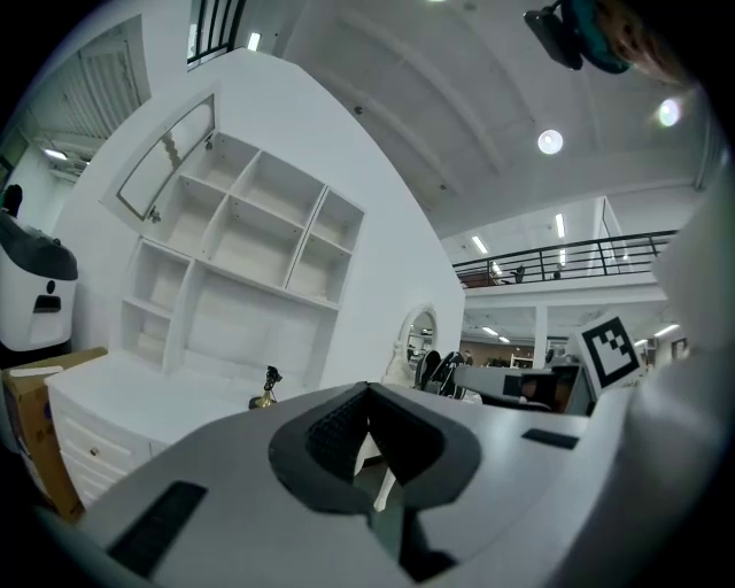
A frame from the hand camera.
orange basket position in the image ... Orange basket not found.
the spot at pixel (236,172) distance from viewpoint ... 0.8 metres.
